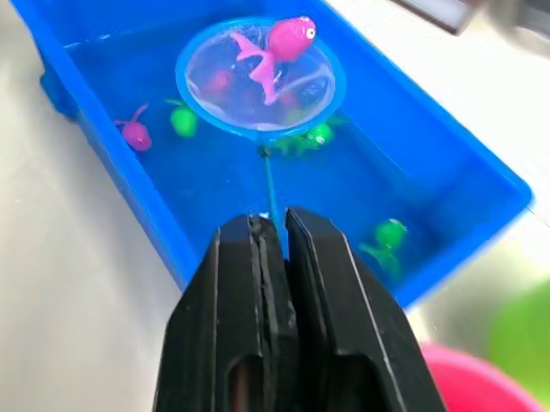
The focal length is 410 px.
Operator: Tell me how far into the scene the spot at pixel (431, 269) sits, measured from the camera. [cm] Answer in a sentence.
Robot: The spot at pixel (431, 269) has a depth from the camera of 20.7 cm.
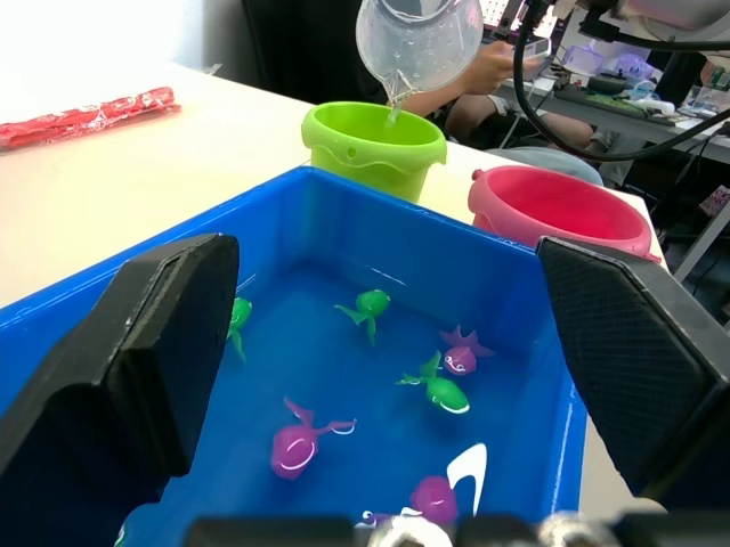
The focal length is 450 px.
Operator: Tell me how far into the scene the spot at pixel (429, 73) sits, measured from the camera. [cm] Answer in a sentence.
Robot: The spot at pixel (429, 73) has a depth from the camera of 35.7 cm.
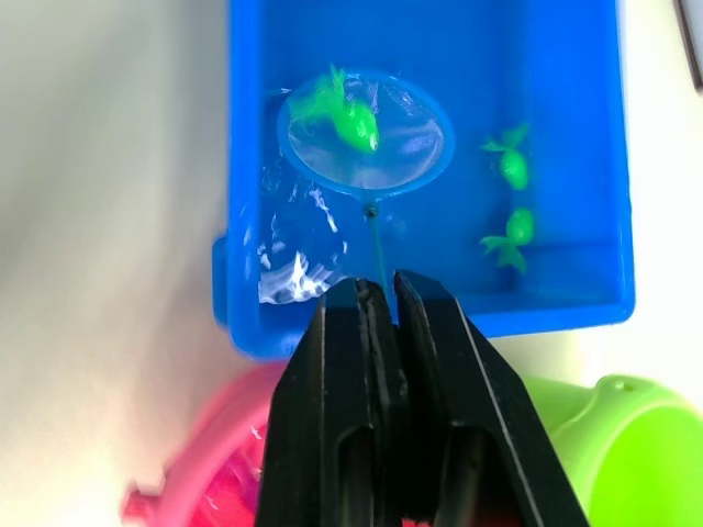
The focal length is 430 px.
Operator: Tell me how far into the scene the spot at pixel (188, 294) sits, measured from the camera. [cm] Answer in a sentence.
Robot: The spot at pixel (188, 294) has a depth from the camera of 19.9 cm.
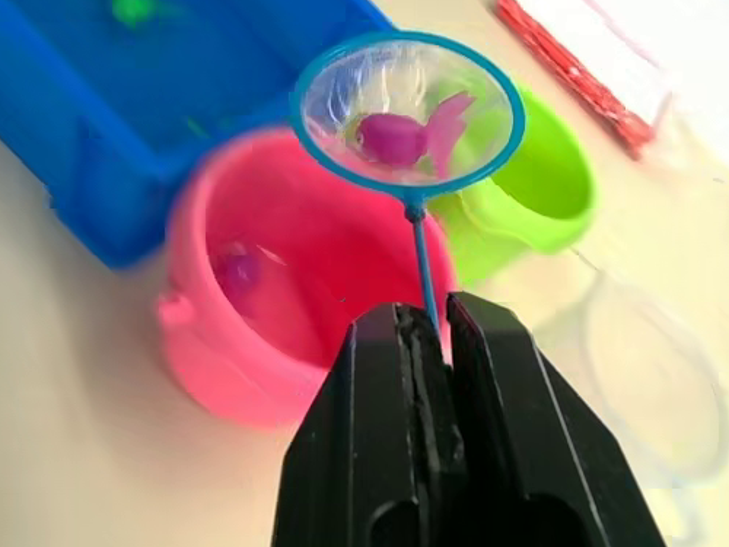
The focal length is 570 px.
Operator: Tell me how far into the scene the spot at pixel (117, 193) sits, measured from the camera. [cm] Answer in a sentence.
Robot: The spot at pixel (117, 193) has a depth from the camera of 22.7 cm.
